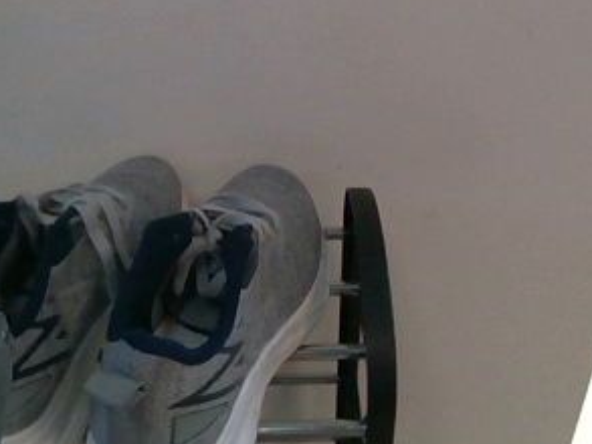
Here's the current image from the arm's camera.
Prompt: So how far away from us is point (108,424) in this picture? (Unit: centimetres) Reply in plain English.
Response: The estimated depth of point (108,424) from the camera is 41.4 centimetres.

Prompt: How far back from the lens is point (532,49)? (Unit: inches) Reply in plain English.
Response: The camera sees point (532,49) at a depth of 22.4 inches.

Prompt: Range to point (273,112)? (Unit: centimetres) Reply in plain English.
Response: Along the camera's viewing axis, point (273,112) is 59.0 centimetres out.

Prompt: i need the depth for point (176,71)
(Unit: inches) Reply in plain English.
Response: Relative to the camera, point (176,71) sits at a depth of 22.4 inches.

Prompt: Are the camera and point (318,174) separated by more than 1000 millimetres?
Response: nope

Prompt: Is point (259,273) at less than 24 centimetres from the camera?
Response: nope

